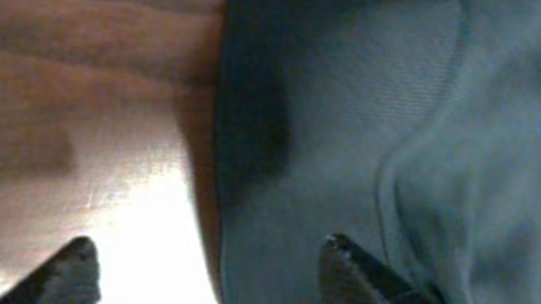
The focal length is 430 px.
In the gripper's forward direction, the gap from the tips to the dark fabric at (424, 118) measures 4.0 cm.
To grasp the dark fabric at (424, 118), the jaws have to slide right.
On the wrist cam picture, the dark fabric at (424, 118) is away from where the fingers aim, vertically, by 1.4 cm up.
